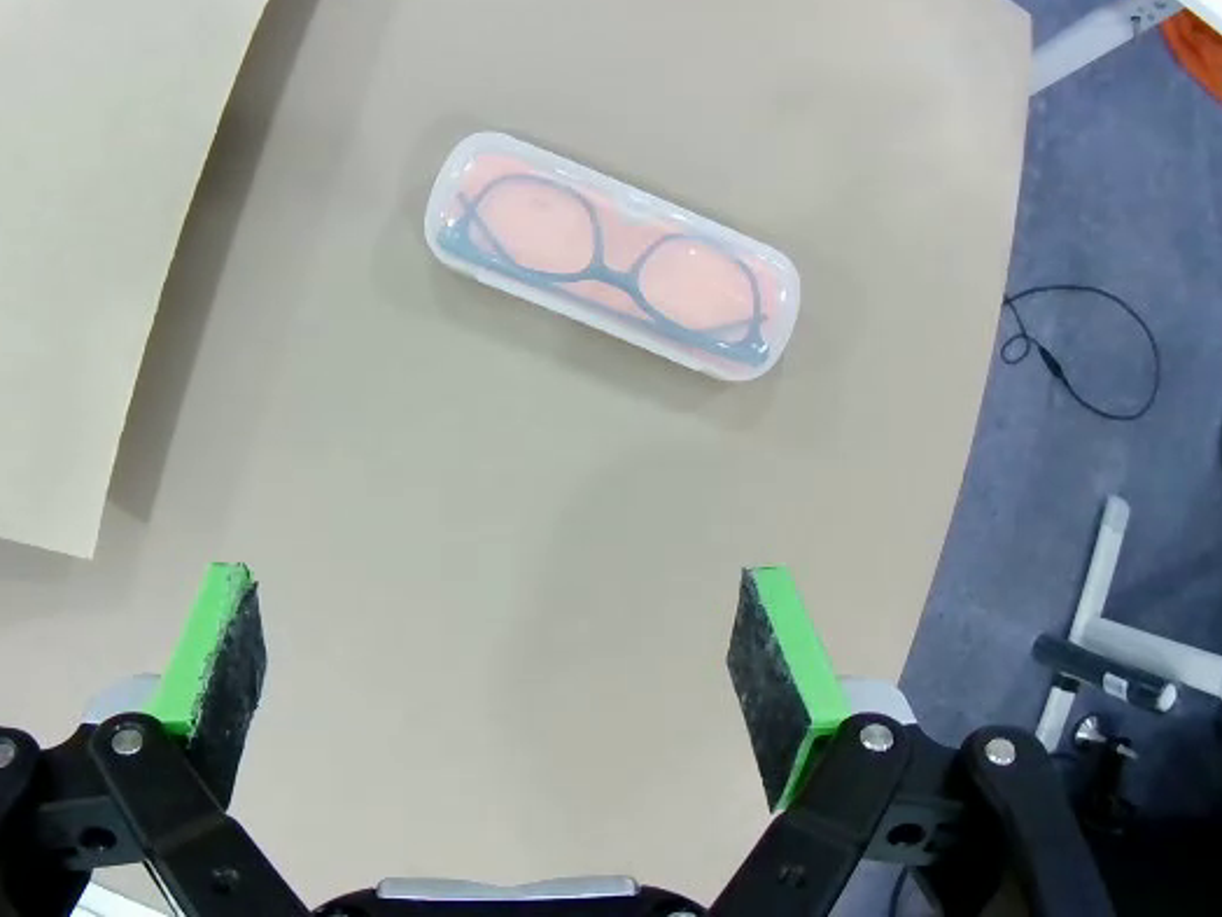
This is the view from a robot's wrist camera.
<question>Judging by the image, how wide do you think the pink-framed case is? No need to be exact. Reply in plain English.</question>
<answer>Approximately 6 cm.</answer>
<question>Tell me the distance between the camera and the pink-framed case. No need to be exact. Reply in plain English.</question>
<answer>About 36 cm from the camera.</answer>
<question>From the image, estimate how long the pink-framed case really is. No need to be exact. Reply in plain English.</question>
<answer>Approximately 17 cm.</answer>
